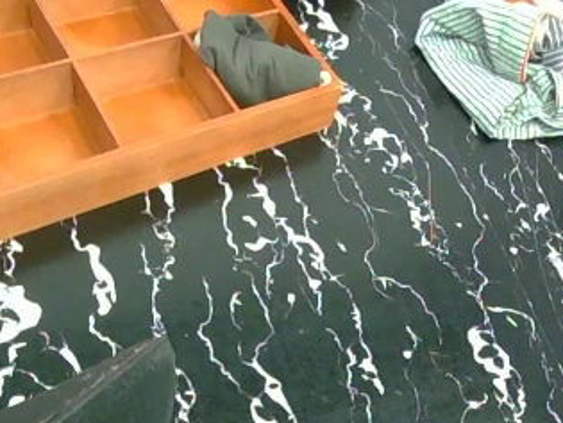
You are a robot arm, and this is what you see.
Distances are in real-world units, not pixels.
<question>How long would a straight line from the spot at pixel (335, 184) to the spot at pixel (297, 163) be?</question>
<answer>3.4 cm</answer>
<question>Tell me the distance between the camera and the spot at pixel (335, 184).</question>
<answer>54.8 cm</answer>
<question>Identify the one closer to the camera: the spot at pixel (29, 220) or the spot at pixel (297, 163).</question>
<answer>The spot at pixel (29, 220)</answer>
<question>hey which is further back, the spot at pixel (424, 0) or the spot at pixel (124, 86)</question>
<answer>The spot at pixel (424, 0)</answer>
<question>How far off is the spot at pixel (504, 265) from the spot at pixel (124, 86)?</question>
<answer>32.2 cm</answer>
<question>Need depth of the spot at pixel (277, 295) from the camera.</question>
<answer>48.7 cm</answer>
